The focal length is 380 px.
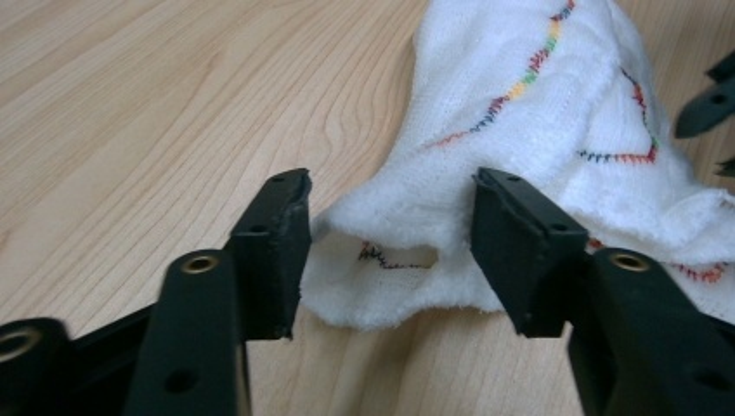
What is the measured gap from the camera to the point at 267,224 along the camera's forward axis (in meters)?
0.075

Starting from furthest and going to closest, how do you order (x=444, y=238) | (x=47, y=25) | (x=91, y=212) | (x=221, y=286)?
(x=47, y=25) → (x=91, y=212) → (x=444, y=238) → (x=221, y=286)

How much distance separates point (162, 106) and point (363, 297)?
0.127 meters

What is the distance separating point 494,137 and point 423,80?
0.184ft

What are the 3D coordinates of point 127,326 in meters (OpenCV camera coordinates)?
(-0.042, 0.021, 0.065)

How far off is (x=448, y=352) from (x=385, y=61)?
13.7cm

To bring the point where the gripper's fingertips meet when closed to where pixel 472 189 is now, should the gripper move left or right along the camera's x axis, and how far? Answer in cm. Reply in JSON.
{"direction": "right", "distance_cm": 2.1}

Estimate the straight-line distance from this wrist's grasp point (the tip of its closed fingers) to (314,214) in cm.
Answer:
4.5

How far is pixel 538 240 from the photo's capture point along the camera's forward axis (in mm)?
70

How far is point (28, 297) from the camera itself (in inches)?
4.95

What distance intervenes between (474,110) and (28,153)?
176 millimetres

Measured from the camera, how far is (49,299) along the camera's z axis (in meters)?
0.126

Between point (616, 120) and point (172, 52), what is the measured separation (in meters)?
0.195

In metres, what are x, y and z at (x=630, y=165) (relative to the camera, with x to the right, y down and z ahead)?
(0.081, -0.013, 0.115)

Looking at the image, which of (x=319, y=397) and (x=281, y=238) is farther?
(x=319, y=397)

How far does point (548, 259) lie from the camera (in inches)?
2.75

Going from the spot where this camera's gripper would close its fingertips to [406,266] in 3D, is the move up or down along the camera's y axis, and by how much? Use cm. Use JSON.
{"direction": "down", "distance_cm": 2.1}

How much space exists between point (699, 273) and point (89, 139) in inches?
9.61

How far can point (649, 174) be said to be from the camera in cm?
11.6

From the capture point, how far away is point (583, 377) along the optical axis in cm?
6.8

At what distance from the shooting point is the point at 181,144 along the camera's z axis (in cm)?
15.8

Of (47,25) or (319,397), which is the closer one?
(319,397)

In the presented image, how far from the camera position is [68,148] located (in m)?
0.156

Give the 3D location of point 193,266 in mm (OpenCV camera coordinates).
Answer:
(-34, 11, 72)

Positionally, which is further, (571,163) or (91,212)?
(91,212)

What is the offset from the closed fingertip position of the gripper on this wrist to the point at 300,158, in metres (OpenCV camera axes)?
(-0.032, -0.016, 0.049)

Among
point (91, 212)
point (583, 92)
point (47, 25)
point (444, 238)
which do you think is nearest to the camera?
point (444, 238)
